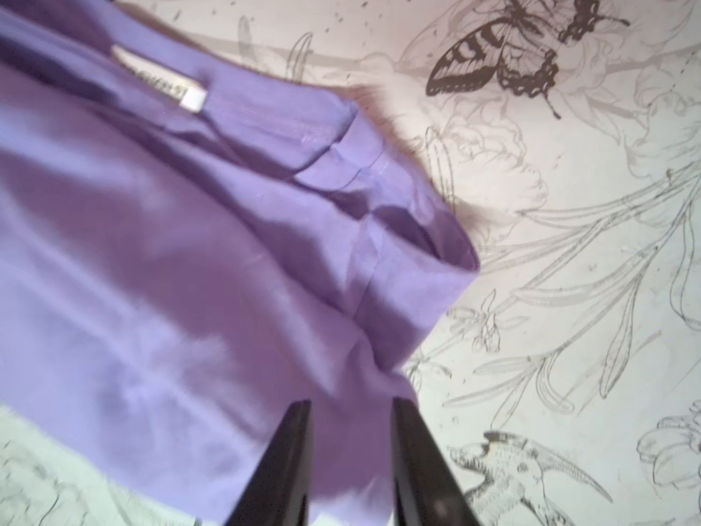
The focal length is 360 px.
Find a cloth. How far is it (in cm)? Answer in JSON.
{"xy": [254, 209], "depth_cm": 18.4}
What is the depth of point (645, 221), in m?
0.191
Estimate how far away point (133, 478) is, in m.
0.171
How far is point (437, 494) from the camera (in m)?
0.065
